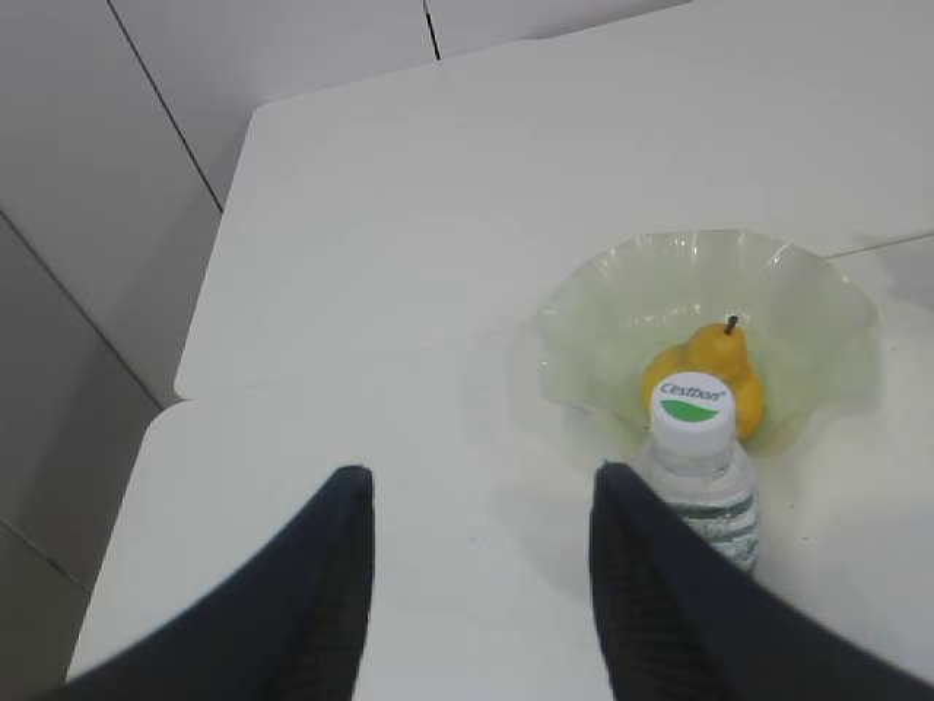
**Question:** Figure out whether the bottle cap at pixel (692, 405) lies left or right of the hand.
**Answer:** I'd say right.

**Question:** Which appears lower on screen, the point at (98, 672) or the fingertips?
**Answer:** In the camera image, the point at (98, 672) appears lower than the fingertips.

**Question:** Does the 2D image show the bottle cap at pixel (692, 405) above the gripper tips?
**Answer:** Yes.

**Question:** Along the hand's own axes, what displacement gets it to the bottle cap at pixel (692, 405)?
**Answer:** Shift 8.5 cm right, 5.7 cm down and 15.3 cm forward.

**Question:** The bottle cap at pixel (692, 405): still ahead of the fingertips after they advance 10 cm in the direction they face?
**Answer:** Yes.

